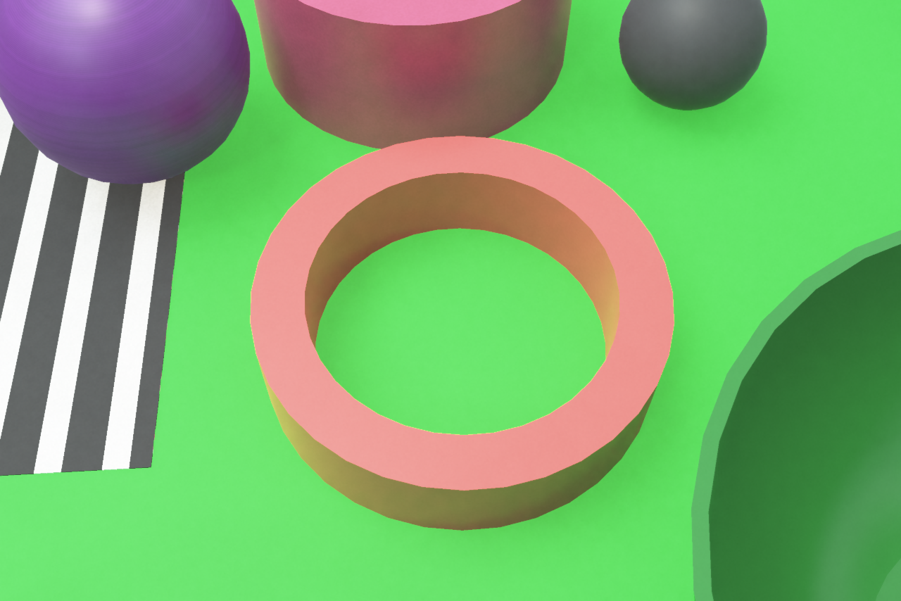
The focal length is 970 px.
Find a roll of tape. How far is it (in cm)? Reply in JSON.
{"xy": [469, 200], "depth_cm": 26.6}
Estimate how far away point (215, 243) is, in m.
0.27
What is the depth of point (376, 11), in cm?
25.5
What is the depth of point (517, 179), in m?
0.26
